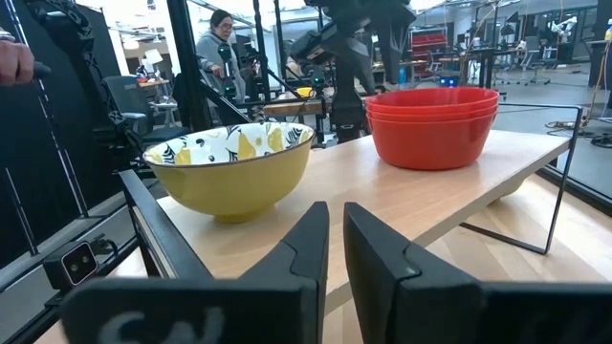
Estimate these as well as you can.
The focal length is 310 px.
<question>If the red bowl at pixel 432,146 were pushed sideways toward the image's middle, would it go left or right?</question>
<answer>left</answer>
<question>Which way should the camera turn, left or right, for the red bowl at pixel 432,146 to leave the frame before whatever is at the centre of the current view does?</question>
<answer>left</answer>
